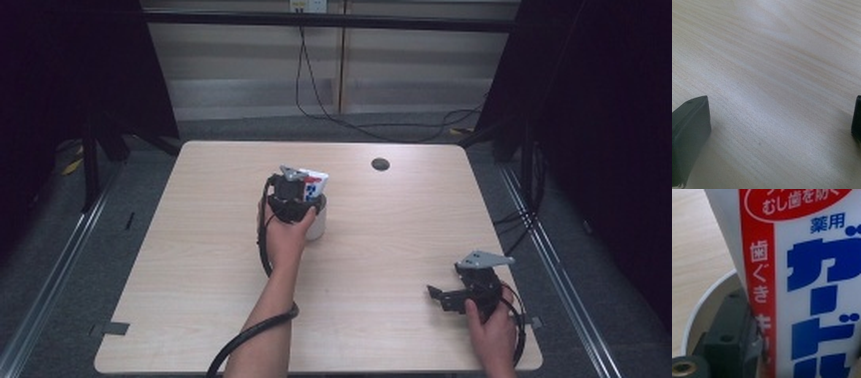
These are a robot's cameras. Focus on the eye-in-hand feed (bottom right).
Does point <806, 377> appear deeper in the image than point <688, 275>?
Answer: no
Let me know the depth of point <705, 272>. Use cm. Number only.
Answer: 24.3
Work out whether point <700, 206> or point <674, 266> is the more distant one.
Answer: point <700, 206>
